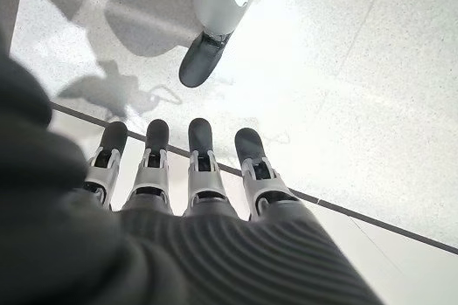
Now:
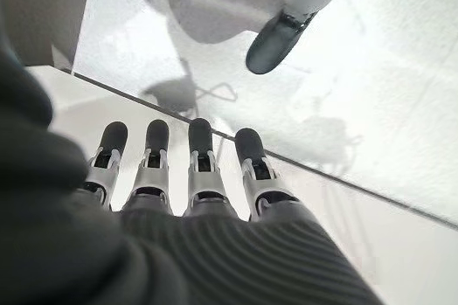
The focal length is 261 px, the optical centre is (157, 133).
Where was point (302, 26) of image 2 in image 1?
[222, 44]
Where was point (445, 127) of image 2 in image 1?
[342, 128]
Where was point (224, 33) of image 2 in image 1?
[157, 49]
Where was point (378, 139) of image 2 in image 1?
[290, 141]
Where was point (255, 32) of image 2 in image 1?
[186, 48]
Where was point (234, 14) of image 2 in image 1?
[165, 31]
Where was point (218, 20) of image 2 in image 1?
[151, 36]
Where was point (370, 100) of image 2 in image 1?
[282, 108]
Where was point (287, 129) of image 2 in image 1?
[218, 136]
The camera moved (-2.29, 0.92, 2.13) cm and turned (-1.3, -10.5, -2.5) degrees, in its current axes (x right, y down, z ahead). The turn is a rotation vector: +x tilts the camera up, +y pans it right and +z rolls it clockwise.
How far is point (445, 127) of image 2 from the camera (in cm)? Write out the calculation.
Same point in image 1: (342, 128)
Lens distortion: too large to triangulate
Depth by eye ≈ 45.0 cm
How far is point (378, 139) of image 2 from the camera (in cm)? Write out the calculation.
Same point in image 1: (290, 141)
Lens distortion: small
Without the rotation = (290, 141) rotated by (1.3, 10.5, 2.5) degrees = (357, 143)
Disparity in x = 357 - 378 = -21 px
Pixels from centre = 357 - 157 = 200 px
Depth = (focal length · move right - pixels from centre · move ahead) / disparity = (261 · (-2.29) - 200 · 2.13) / (-21) = (-597.69 - 426) / (-21) = -1023.69 / (-21) = 48.7 cm
